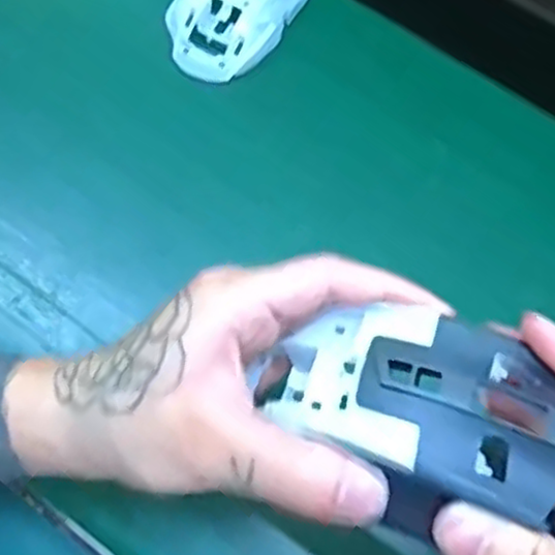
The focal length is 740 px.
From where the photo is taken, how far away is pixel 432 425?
0.24 meters

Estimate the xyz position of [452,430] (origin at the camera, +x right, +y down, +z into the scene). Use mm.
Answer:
(52, 45, 238)

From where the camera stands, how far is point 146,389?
0.25m

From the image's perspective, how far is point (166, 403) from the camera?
9.74 inches

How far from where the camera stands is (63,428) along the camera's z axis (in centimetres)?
26.4

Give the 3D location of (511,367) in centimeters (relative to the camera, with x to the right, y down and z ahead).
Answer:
(7.5, 2.7, 25.2)

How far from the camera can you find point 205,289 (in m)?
0.26

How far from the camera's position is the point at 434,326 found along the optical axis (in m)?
0.26

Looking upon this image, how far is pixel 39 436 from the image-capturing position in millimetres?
267

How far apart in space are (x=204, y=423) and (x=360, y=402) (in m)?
0.05

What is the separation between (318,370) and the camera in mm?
261

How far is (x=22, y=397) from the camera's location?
27.0 cm

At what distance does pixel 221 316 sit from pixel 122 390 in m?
0.04

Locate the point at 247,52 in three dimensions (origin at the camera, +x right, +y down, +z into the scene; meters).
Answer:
(-0.018, -0.133, 0.418)
